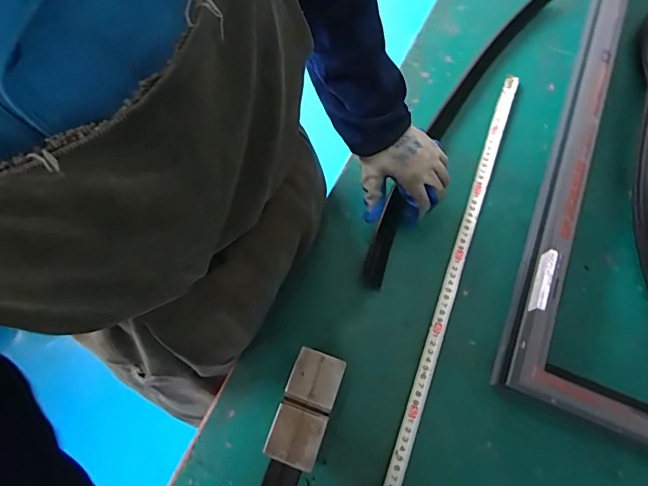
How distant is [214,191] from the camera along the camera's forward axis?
23.8cm

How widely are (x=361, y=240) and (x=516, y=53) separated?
1.335 feet

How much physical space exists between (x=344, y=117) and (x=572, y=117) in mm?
335

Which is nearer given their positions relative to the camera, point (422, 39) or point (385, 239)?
point (385, 239)

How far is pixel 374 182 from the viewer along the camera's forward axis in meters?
0.493

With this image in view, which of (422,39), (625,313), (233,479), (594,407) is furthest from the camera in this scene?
(422,39)

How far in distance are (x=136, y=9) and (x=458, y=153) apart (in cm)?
51.9

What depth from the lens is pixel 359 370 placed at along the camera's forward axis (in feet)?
1.658

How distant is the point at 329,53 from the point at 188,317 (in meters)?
0.296

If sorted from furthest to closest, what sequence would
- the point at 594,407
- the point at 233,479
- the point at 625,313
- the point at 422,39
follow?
the point at 422,39 → the point at 625,313 → the point at 233,479 → the point at 594,407

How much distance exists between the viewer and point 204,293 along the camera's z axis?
1.219ft

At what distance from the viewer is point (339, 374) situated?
0.435 m

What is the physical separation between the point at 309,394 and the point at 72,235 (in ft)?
0.995

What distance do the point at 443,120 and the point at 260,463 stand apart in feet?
1.686

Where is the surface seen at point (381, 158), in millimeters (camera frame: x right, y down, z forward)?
(65, -96, 478)

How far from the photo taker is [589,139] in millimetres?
525

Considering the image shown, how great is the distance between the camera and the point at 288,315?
525mm

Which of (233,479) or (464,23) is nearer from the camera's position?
(233,479)

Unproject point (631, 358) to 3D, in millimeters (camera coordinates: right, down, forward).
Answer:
(371, 138, 519)

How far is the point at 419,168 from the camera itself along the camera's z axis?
0.480 metres

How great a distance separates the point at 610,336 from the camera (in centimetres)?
53.3

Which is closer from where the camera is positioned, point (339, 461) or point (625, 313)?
point (339, 461)

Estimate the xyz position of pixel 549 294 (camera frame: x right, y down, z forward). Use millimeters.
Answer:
(241, 54, 459)
